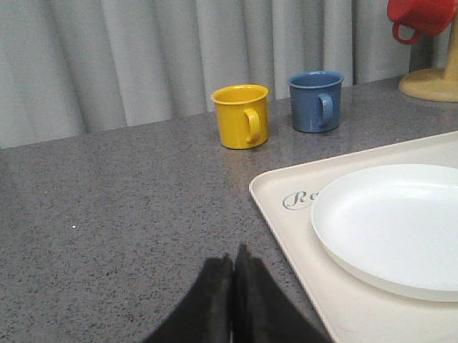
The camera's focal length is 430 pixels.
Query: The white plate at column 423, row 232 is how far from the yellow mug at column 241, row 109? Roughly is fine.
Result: 28cm.
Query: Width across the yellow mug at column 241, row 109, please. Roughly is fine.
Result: 7cm.
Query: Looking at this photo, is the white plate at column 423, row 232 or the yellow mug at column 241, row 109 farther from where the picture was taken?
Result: The yellow mug.
